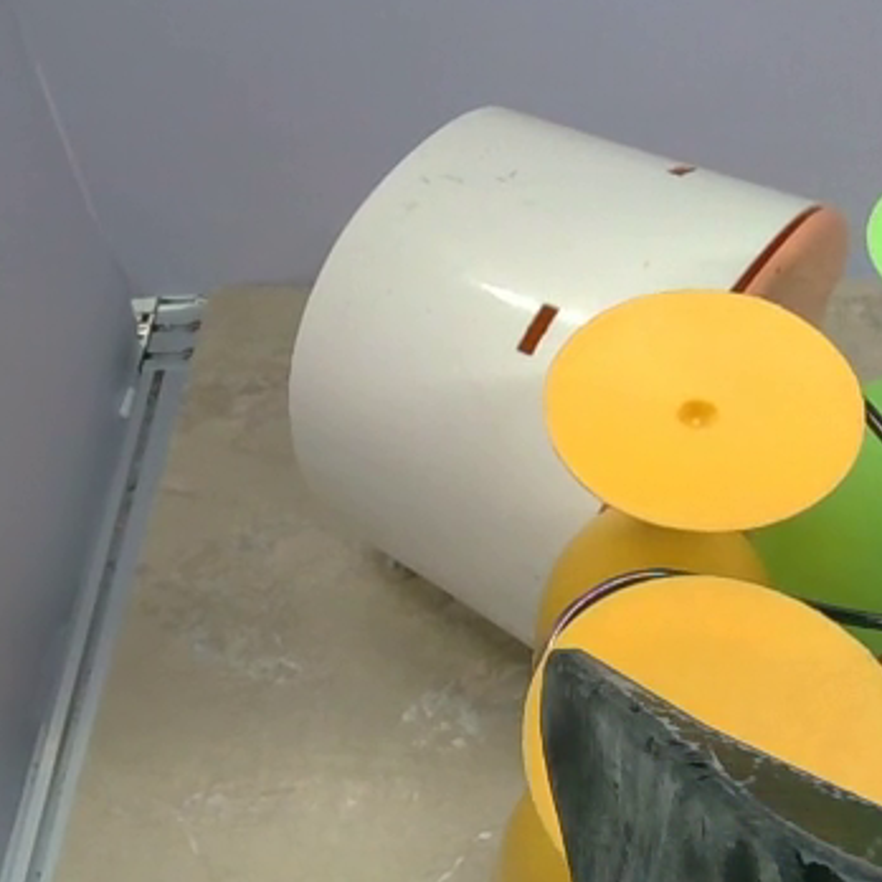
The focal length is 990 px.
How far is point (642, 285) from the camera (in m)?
0.386
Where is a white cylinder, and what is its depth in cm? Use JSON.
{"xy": [518, 224], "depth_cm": 41.8}
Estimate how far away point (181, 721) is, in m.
0.588
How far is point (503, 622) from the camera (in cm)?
48.0
